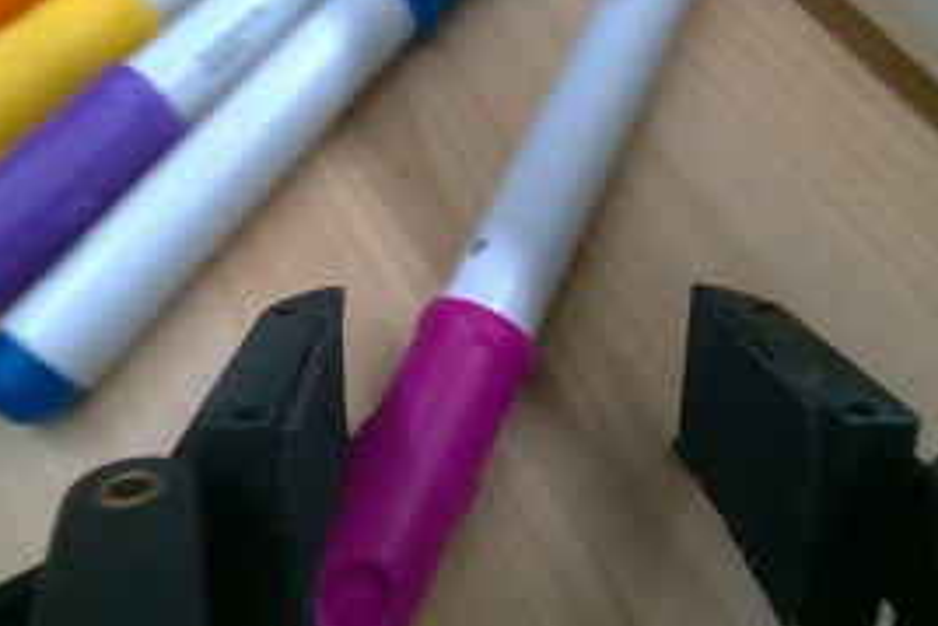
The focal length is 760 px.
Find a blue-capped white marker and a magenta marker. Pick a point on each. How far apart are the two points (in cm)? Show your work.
Blue-capped white marker: at (82, 313), depth ≈ 10.7 cm
Magenta marker: at (421, 442), depth ≈ 9.7 cm
Offset across the image ≈ 5.1 cm
Depth offset = 10.7 - 9.7 = 1.0 cm
Total distance = √(offset across the image² + depth offset²) = √(5.1² + 1.0²) = 5.2 cm
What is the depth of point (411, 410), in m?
0.098
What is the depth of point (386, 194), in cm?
12.9
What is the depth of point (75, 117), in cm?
11.8
